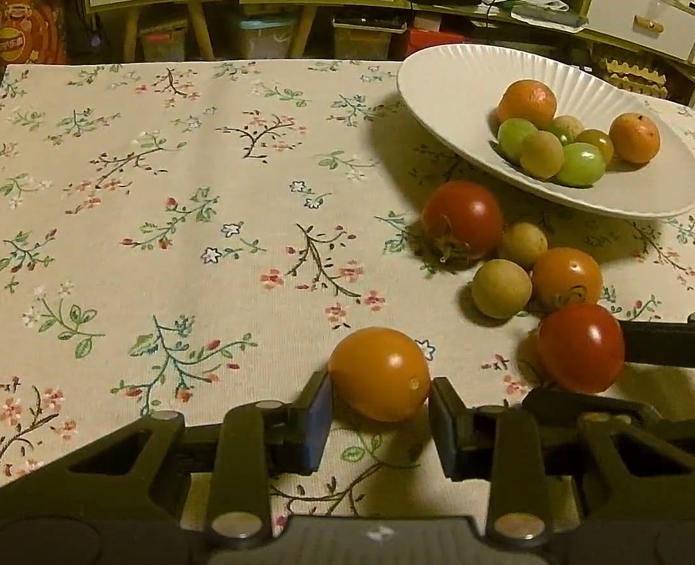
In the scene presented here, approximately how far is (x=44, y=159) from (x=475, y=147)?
0.27 m

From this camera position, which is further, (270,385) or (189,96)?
(189,96)

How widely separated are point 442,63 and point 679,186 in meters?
0.18

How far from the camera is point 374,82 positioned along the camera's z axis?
1.148ft

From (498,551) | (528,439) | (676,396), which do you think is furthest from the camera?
(676,396)

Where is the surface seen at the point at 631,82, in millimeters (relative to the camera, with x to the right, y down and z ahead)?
(900, -645, 1242)

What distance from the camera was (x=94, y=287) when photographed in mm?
193

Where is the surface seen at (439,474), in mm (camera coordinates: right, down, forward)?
(31, 67, 155)

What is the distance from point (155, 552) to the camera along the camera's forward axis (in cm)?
5.3

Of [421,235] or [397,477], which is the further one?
[421,235]

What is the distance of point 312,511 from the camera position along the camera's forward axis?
5.64 inches

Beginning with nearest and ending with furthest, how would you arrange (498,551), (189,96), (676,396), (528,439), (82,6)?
(498,551) < (528,439) < (676,396) < (189,96) < (82,6)

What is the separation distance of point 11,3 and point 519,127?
50.80 inches

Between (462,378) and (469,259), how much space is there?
61 mm

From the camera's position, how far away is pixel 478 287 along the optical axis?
0.20m

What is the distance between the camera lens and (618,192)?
25.5 centimetres

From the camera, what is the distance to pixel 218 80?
0.33m

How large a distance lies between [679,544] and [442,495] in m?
0.11

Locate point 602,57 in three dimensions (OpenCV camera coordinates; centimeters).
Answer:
(77.5, -69.6, 120.8)

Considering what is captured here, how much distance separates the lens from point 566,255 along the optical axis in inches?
7.84

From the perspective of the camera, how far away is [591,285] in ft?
0.64

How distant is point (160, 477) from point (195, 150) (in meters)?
0.23

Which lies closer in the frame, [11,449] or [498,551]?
[498,551]
